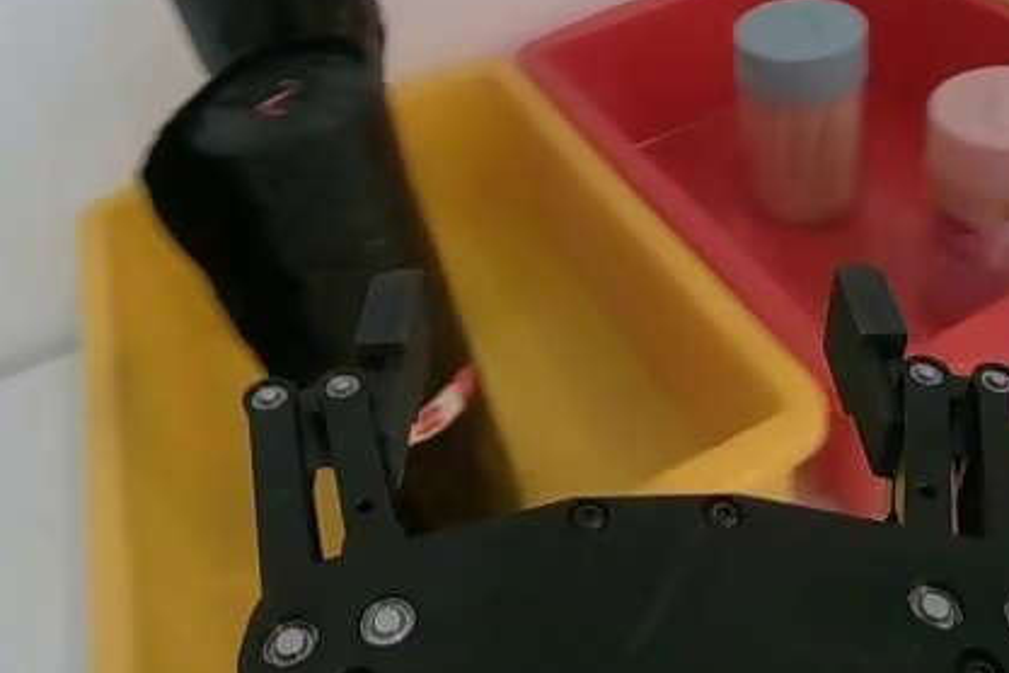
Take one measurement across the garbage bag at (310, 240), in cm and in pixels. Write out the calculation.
Real span ≈ 5.1 cm
Edge pixels: (201, 269), (418, 212)
Span in pixels = √((418 - 201)² + (269 - 212)²) = 224 px
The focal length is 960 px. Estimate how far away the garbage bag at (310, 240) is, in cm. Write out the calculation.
Depth = focal length · real span / span in pixels = 960 · 5.1 / 224 = 21.9 cm
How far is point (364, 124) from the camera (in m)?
0.210
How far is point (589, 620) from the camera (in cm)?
10.8
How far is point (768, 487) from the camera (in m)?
0.240
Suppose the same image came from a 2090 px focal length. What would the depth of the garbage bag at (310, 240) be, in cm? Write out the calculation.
Depth = focal length · real span / span in pixels = 2090 · 5.1 / 224 = 47.6 cm
